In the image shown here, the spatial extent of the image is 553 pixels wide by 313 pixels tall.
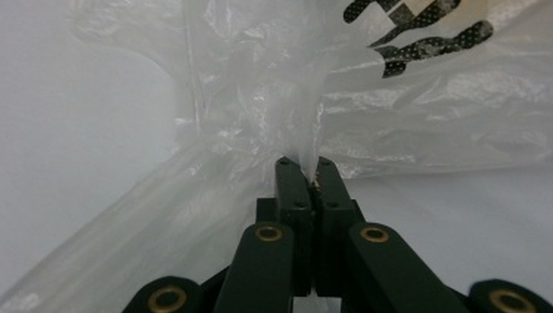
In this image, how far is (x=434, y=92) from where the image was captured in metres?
0.11

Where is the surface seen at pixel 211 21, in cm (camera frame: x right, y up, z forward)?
(-2.6, 5.4, 12.7)

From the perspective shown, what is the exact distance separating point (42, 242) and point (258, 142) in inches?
3.28

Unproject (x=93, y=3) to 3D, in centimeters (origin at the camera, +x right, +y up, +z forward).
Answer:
(-7.9, 6.6, 13.6)

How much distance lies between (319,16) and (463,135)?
0.223 feet

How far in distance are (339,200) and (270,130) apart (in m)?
0.04

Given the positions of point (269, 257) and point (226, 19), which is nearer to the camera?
point (269, 257)

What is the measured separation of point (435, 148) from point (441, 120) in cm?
1.0

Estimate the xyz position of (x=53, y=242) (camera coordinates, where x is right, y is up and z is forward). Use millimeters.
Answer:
(-76, -30, 109)

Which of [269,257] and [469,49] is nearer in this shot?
[269,257]

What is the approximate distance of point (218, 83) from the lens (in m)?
0.12

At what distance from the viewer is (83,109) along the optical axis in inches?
5.15

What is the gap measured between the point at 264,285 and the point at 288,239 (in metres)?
0.01

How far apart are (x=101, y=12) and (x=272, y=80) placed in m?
0.08

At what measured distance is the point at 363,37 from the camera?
123mm

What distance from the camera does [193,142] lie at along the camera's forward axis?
0.11m

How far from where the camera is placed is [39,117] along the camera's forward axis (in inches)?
5.10

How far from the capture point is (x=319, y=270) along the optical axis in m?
0.08

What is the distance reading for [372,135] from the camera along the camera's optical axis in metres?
0.11

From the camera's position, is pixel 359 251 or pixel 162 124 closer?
pixel 359 251

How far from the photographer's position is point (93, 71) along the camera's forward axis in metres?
0.14
